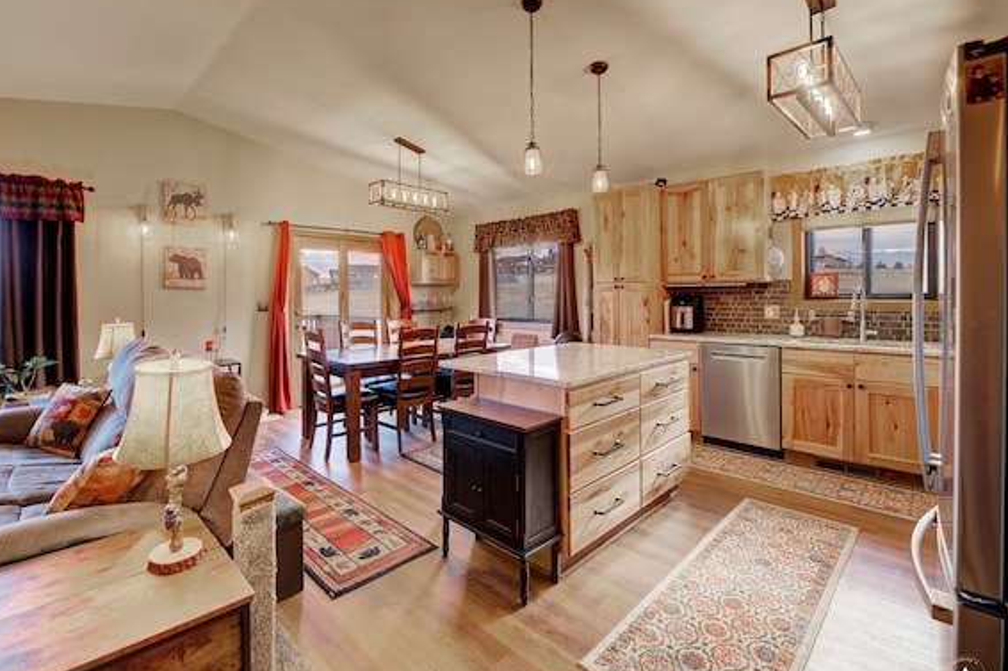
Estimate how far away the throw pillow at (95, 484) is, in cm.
159.4
